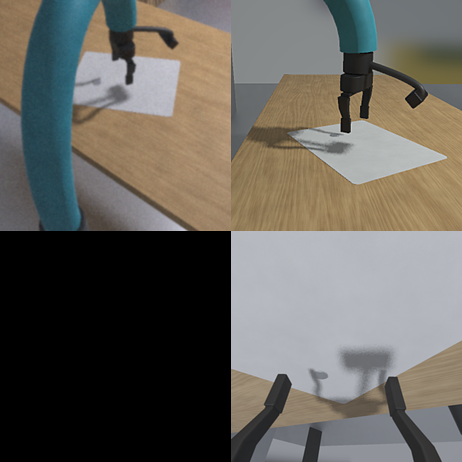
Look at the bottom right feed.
### How far back from the lens is the coin at (320,375)?
20.2 cm

### Is pixel (302,262) nearer the camera than pixel (349,379), or is it the reverse?
Pixel (302,262)

### Under 15 cm from the camera, pixel (452,388)? (yes/no)
No

### Checking: how far is pixel (250,334) from my camera right now?
15.2 cm

